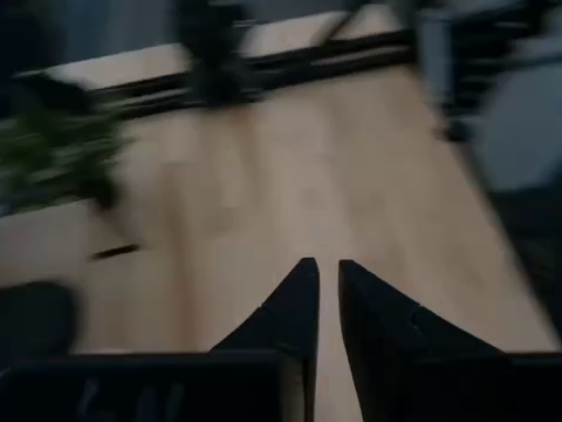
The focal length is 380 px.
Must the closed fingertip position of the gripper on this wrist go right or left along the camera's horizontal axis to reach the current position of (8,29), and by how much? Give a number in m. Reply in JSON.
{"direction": "left", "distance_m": 0.215}

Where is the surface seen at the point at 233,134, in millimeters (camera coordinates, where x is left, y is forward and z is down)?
(84, 677, -136)

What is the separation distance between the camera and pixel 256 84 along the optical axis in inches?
28.26

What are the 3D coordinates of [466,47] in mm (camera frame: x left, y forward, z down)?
(-366, 731, -322)

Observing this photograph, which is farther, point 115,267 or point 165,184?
point 165,184

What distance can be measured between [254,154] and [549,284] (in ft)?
1.586

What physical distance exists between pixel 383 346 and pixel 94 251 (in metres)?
0.598

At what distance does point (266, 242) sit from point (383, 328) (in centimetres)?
50.5

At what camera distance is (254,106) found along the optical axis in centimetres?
70.8

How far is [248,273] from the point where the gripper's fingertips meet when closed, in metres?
0.449

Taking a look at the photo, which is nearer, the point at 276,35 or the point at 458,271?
the point at 458,271

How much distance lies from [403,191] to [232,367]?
598 millimetres

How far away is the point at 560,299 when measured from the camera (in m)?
0.495

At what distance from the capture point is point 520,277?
51.7 centimetres

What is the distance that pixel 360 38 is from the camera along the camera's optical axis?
0.751 m

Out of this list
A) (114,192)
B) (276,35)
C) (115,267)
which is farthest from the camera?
(276,35)

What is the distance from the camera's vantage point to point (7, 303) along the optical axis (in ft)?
1.199

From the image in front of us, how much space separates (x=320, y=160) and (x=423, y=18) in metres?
0.308

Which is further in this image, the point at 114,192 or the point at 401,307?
the point at 114,192

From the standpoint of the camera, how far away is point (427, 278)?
1.725 feet

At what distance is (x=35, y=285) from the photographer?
0.374m

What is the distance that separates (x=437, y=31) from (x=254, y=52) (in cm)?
35.1

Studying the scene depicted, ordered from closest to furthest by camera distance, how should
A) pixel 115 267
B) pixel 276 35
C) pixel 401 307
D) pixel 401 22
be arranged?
pixel 401 307 → pixel 115 267 → pixel 401 22 → pixel 276 35

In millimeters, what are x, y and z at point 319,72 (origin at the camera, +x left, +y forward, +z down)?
(-73, 724, -266)

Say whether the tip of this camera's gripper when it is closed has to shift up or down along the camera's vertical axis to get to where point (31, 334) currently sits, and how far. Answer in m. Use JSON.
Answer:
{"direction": "down", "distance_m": 0.093}

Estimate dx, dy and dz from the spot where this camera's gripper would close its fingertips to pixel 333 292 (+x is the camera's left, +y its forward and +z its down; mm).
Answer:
(-59, 417, 94)

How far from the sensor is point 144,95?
723 mm
